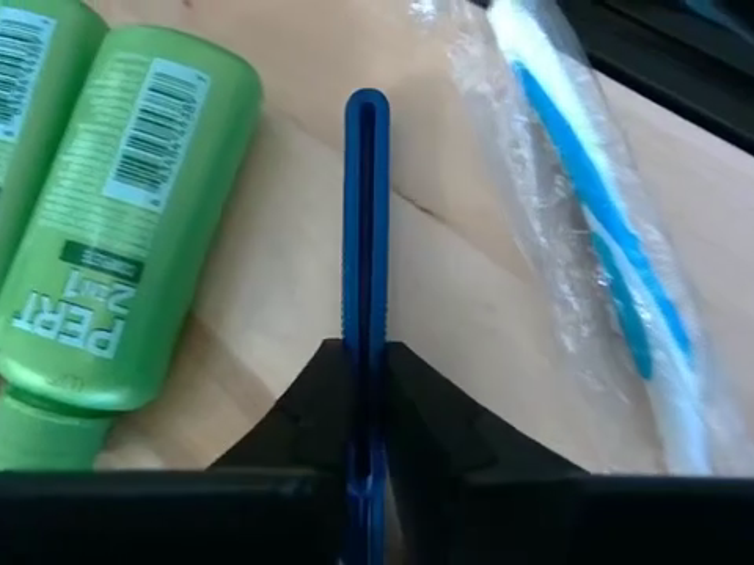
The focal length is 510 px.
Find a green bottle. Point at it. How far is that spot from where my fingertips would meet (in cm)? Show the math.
Where the fingertips would meet: pixel (364, 376), depth ≈ 11.0 cm
Green bottle: pixel (99, 287), depth ≈ 9.1 cm
Ahead = object depth - fingertip depth = 9.1 - 11.0 = -1.9 cm
Right of the fingertips ≈ -4.9 cm
Down from the fingertips ≈ -1.9 cm
Straight-line distance = √(ahead² + right² + down²) = √((-1.9)² + (-4.9)² + (-1.9)²) = 5.6 cm
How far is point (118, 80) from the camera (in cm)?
9.3
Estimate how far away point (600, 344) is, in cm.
9.7
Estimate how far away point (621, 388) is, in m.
0.10
